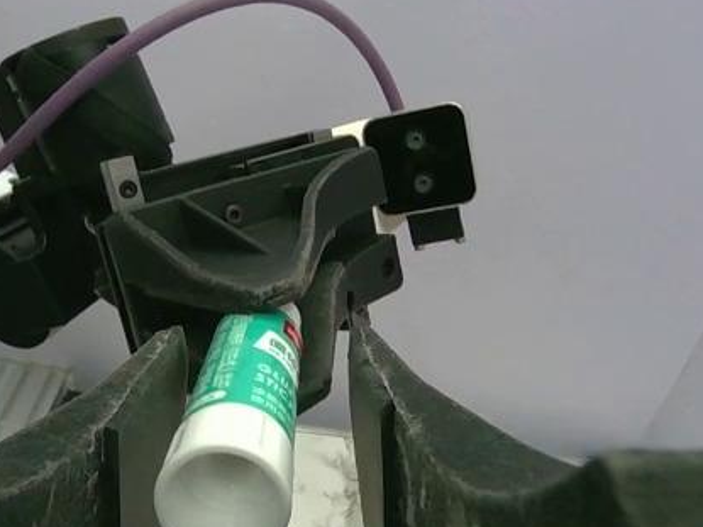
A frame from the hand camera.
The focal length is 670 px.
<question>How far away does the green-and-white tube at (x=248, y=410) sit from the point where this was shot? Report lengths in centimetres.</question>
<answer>10.0</answer>
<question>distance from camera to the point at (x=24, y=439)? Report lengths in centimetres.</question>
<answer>8.4</answer>
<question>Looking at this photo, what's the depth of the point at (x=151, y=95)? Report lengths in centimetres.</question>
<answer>27.6</answer>
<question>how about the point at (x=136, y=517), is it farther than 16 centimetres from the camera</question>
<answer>no</answer>
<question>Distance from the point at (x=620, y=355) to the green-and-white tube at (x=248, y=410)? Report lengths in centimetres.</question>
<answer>82.2</answer>
